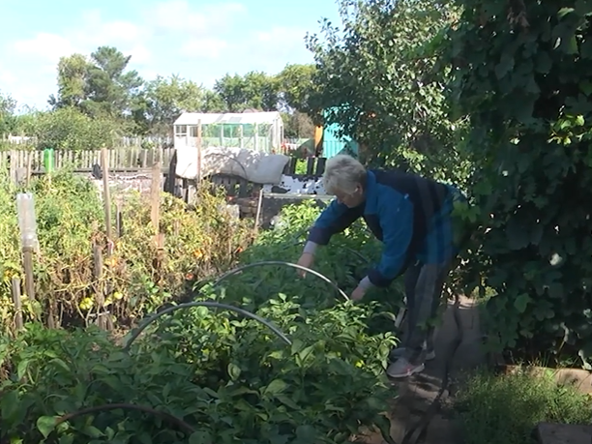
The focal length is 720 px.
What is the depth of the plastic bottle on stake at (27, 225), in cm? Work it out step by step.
Endpoints: (27, 192), (33, 251)
True size ~ 37.3 cm
Size in pixels = sqrt((33 - 27)**2 + (251 - 192)**2) = 59 px
Depth = focal length * true size / size in pixels = 720 * 37.3 / 59 = 455.2 cm
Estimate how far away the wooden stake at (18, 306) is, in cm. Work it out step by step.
Endpoints: (15, 276), (19, 330)
True size ~ 32.6 cm
Size in pixels = sqrt((19 - 15)**2 + (330 - 276)**2) = 54 px
Depth = focal length * true size / size in pixels = 720 * 32.6 / 54 = 434.7 cm
